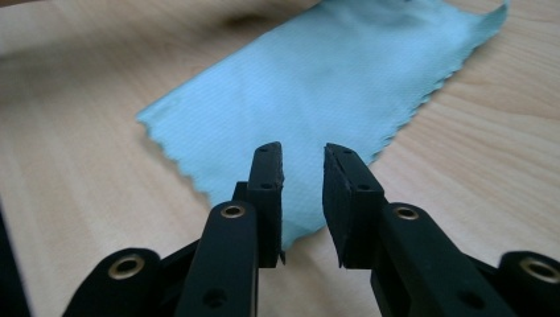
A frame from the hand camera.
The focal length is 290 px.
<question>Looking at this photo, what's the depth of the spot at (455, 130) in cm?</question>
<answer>16 cm.</answer>
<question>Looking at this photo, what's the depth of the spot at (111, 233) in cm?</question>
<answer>14 cm.</answer>
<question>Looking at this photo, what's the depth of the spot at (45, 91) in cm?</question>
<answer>21 cm.</answer>
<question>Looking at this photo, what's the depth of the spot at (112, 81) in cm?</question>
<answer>21 cm.</answer>
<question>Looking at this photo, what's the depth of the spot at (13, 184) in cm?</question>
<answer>16 cm.</answer>
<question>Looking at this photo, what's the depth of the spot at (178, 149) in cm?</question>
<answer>17 cm.</answer>
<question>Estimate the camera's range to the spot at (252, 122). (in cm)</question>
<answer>18 cm.</answer>
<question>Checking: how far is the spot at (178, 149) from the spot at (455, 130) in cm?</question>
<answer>16 cm.</answer>
